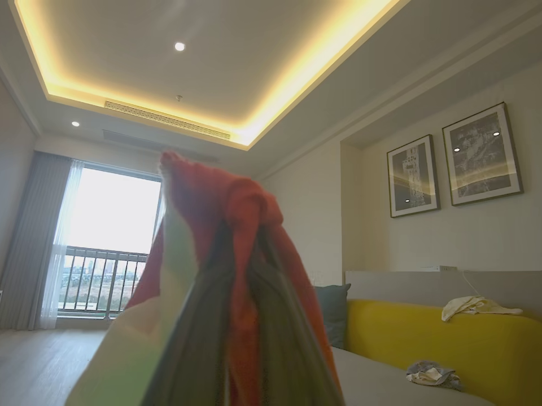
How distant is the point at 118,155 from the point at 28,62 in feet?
4.252

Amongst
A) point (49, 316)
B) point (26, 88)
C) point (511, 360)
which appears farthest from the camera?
point (49, 316)

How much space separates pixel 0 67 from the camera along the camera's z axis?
5.955ft

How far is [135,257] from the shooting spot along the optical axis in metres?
3.265

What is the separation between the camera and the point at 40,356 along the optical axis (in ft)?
6.257

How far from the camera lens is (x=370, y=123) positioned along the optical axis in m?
2.209

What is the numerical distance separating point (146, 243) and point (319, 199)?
219.7 cm

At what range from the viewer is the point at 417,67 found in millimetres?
1866

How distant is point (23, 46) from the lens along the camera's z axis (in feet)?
5.933

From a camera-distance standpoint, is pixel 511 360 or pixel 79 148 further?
pixel 79 148

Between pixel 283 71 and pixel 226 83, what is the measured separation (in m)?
0.491

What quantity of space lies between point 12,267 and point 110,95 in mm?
1949

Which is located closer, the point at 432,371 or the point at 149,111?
the point at 432,371

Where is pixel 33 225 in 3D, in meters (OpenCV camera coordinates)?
(-2.458, 0.235, 2.622)

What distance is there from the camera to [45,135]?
279.9 cm

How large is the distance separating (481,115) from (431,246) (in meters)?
0.879

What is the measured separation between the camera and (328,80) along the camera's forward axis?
6.621ft

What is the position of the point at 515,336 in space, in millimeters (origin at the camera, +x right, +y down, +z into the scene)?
(958, 528, 1125)

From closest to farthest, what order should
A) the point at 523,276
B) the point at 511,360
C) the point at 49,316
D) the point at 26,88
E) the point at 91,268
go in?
the point at 511,360
the point at 523,276
the point at 26,88
the point at 49,316
the point at 91,268

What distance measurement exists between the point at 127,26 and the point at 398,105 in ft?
6.499

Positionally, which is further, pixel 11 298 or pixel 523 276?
pixel 11 298

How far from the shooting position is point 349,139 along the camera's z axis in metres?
2.432

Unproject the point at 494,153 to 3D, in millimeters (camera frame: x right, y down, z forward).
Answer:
(1296, -292, 1662)
